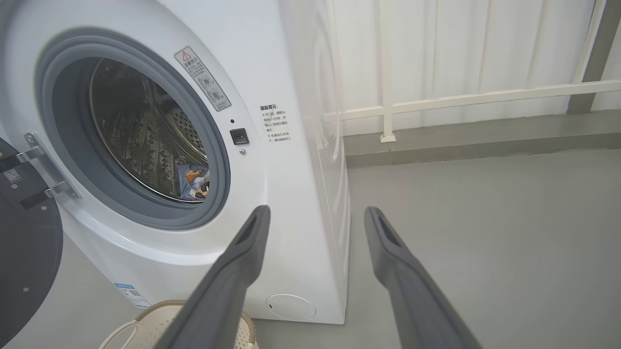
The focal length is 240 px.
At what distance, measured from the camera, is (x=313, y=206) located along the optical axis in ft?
1.11

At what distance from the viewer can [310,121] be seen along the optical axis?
30.9 cm

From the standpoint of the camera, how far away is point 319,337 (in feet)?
1.62

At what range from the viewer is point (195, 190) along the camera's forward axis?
20.35 inches

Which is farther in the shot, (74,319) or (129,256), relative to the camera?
(74,319)

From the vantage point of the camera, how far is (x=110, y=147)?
482 millimetres

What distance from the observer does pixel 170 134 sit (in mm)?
664

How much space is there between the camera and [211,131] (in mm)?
327

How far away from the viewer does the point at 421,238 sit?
664mm

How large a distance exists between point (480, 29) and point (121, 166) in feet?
3.82

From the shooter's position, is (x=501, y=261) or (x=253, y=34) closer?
(x=253, y=34)

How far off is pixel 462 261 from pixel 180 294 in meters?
0.68

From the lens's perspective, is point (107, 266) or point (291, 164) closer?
point (291, 164)

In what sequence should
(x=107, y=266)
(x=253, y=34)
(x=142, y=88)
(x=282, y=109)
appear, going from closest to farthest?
(x=253, y=34) → (x=282, y=109) → (x=107, y=266) → (x=142, y=88)

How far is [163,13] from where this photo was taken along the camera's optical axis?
255 millimetres

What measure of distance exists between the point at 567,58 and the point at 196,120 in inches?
49.00

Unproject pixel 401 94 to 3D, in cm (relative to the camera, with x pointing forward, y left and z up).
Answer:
(97.2, -37.1, 32.3)

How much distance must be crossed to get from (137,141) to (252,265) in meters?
0.67

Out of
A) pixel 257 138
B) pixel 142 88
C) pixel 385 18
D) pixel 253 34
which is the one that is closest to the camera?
pixel 253 34

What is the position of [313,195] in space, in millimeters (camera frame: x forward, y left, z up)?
(330, -3, -31)

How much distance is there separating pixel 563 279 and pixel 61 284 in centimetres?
143.7

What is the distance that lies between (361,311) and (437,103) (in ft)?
2.71

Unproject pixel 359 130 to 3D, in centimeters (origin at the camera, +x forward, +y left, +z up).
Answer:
(110.4, -22.3, 19.8)
